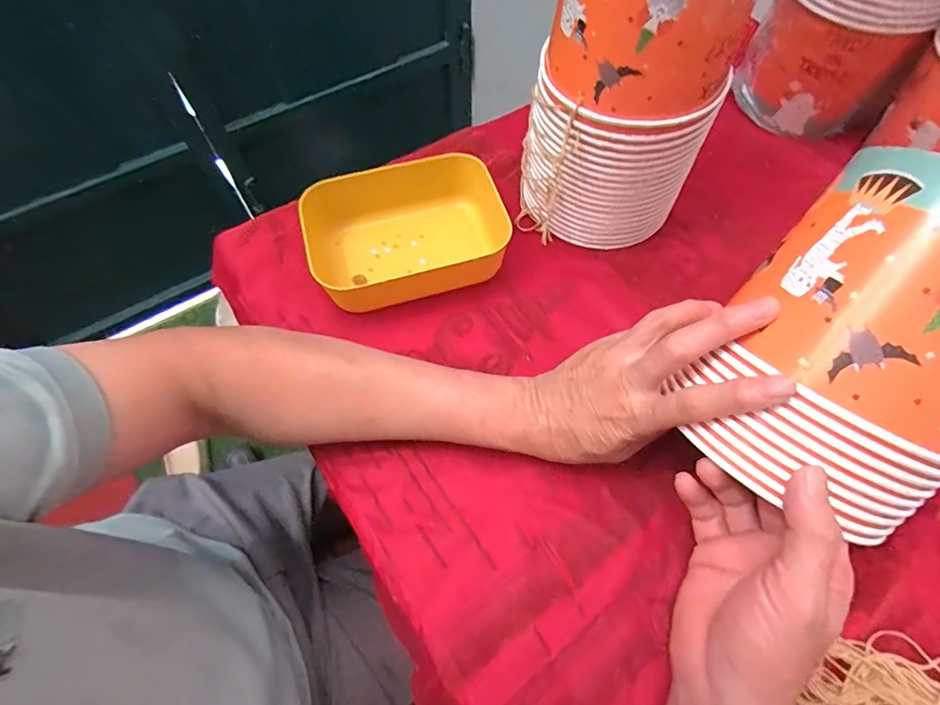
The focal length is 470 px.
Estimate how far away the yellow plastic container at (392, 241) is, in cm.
48.9
